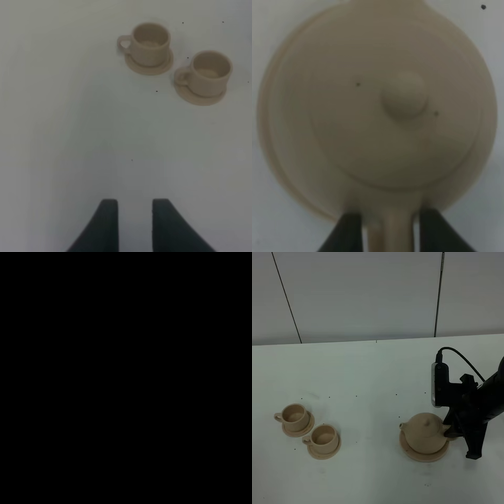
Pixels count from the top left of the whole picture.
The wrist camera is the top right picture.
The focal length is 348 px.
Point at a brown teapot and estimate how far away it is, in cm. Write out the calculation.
Pixel: (379, 109)
Edges: (293, 32), (461, 195)
Size in the image = √((461 − 293)² + (195 − 32)²) = 234 px
Real size ≈ 11.8 cm
Depth = focal length × real size / size in the image = 348 × 11.8 / 234 = 17.5 cm
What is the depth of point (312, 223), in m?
0.176
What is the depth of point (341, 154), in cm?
15.7
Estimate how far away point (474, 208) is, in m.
0.191
